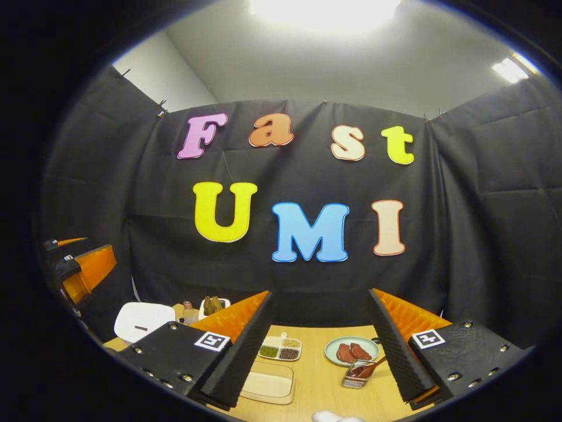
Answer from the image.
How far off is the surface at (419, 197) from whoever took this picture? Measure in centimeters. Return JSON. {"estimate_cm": 79.9}
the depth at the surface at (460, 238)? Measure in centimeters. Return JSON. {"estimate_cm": 58.9}
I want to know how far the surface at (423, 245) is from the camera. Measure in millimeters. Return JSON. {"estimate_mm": 749}
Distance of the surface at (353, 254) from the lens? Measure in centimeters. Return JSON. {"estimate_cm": 80.2}
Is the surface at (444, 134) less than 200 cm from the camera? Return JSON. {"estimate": true}
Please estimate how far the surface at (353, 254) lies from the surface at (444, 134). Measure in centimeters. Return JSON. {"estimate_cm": 104.2}
